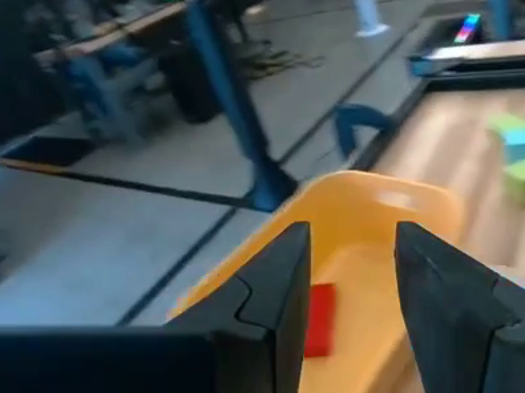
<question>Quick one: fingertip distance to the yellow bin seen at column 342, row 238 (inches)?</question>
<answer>12.0</answer>
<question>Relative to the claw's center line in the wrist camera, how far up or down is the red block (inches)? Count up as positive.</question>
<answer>-6.9</answer>
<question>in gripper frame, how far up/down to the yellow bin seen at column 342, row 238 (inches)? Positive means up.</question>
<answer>-5.8</answer>
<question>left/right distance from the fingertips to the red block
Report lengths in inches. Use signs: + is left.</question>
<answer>+0.4</answer>
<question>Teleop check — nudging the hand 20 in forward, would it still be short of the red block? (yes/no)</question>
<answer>No.</answer>
